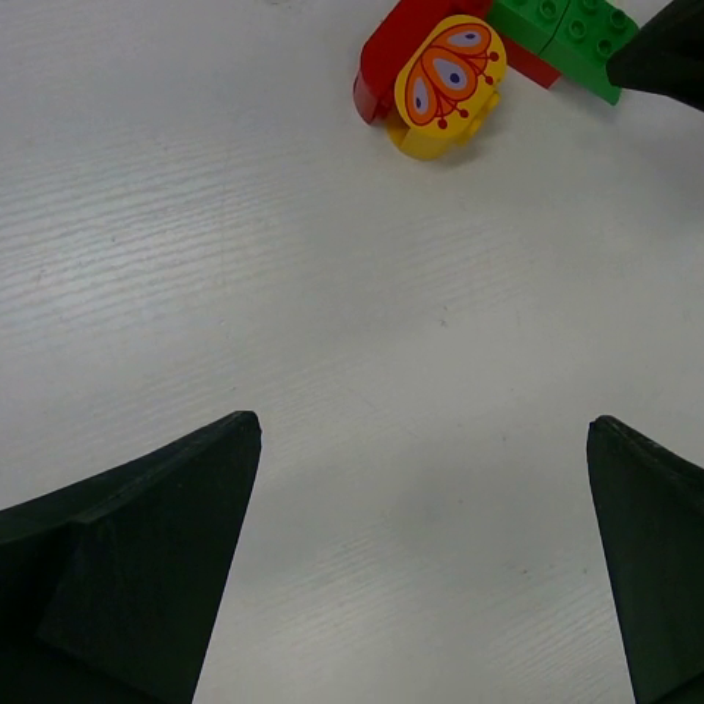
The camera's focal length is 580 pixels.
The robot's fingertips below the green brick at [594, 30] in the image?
Yes.
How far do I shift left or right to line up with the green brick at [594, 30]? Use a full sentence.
The left/right gap between the gripper fingers and the green brick at [594, 30] measures 77 mm right.
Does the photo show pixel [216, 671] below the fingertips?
Yes.
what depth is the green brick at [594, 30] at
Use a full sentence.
In camera coordinates, the green brick at [594, 30] has a depth of 268 mm.
